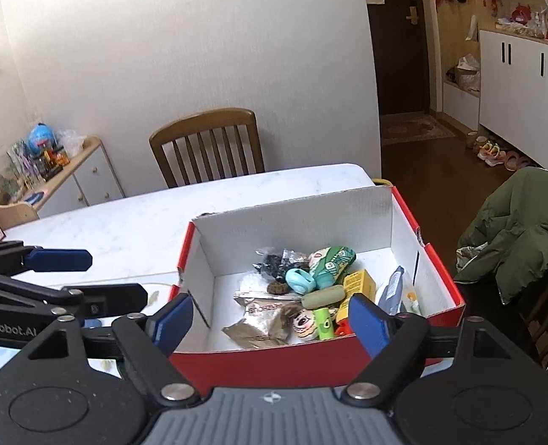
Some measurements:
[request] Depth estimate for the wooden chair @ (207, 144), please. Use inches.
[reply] ~51.5 in
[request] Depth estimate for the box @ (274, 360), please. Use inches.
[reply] ~10.1 in
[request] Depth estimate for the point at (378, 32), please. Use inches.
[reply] ~94.5 in
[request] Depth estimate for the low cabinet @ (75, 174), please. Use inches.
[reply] ~43.2 in
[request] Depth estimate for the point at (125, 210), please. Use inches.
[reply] ~28.5 in
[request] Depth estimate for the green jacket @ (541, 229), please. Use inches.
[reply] ~19.1 in
